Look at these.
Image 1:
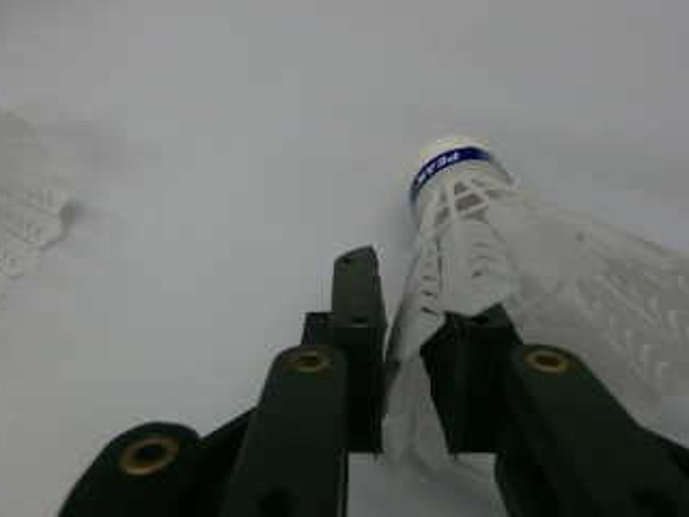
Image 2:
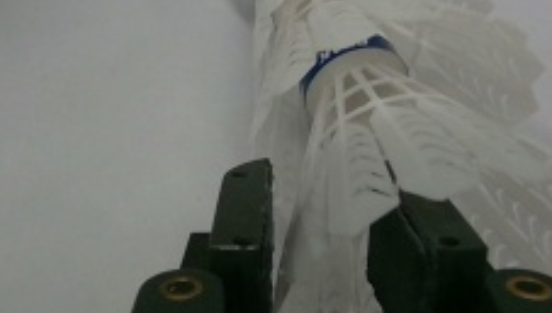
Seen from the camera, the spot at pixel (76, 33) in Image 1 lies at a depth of 21cm.
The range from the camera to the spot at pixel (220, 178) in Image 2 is 14cm.
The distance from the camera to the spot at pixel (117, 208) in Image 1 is 16cm.
